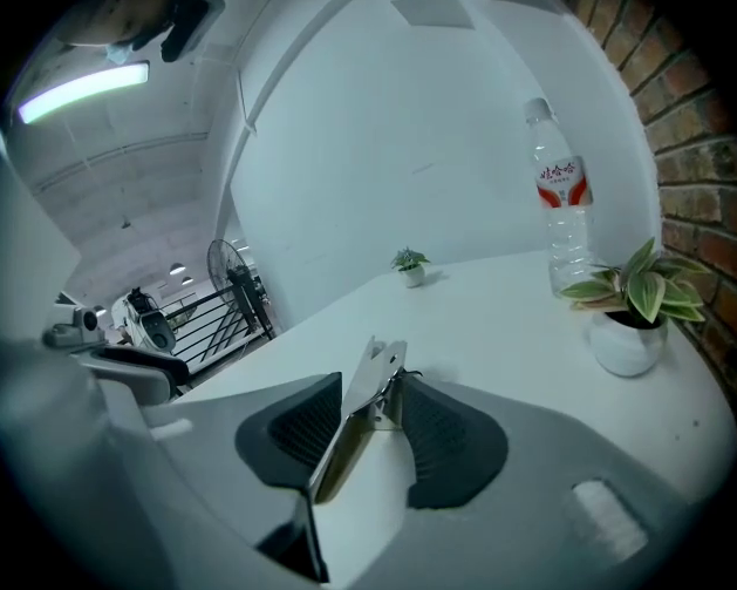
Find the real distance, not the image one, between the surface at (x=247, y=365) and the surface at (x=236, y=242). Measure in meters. approximately 3.866 metres
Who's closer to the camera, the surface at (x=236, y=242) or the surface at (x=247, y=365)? the surface at (x=247, y=365)
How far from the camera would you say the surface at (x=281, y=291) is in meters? approximately 1.627 metres
